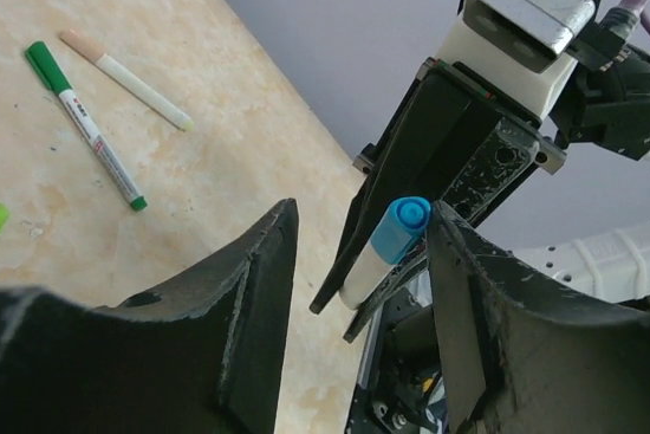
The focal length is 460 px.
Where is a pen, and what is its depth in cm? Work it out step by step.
Location: (39, 56)
Edge pixels: (32, 45), (138, 209)
Span in the image = √((138 - 32)² + (209 - 45)²) = 195 px
True span ≈ 13.8 cm
Distance = focal length · true span / span in the image = 460 · 13.8 / 195 = 32.6 cm
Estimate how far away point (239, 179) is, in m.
0.449
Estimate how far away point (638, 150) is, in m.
0.304
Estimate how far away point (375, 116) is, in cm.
73.4
